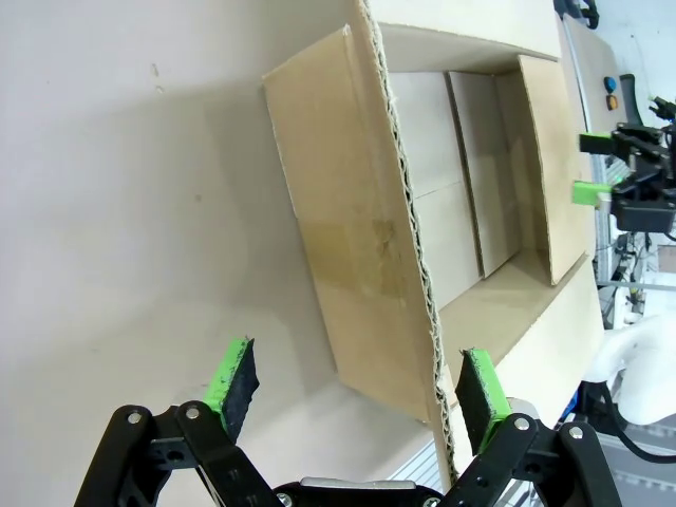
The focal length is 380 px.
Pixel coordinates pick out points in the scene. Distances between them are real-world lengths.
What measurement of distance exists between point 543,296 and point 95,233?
39.5 cm

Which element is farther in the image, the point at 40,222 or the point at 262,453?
the point at 262,453

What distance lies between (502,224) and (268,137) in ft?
1.061

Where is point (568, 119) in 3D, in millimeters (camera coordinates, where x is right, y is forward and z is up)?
(270, 372, 163)

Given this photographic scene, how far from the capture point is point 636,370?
532mm

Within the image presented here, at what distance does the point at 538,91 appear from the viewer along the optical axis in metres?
0.323

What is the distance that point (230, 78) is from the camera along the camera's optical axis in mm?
245

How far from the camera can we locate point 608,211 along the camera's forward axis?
0.277m

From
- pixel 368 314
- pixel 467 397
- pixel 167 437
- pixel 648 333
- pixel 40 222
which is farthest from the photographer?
pixel 648 333

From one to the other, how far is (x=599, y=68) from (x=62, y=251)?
2052 mm

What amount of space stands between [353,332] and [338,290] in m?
0.033

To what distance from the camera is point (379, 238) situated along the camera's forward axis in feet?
0.699

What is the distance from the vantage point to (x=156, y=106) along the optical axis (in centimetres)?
21.7

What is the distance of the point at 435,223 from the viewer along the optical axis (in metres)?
0.381

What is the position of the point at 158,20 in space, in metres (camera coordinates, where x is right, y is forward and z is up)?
(-0.123, 0.207, 0.163)

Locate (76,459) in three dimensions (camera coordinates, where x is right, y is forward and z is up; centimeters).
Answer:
(-17.9, 19.2, -13.7)

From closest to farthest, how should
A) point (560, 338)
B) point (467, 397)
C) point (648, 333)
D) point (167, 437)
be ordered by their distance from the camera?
point (167, 437), point (467, 397), point (560, 338), point (648, 333)

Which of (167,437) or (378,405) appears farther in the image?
(378,405)

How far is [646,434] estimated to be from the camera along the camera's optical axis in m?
1.930

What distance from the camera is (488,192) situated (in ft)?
1.414

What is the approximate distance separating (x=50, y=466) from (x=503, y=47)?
480 millimetres

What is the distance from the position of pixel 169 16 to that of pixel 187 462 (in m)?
0.265

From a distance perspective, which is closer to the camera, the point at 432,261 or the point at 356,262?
the point at 356,262
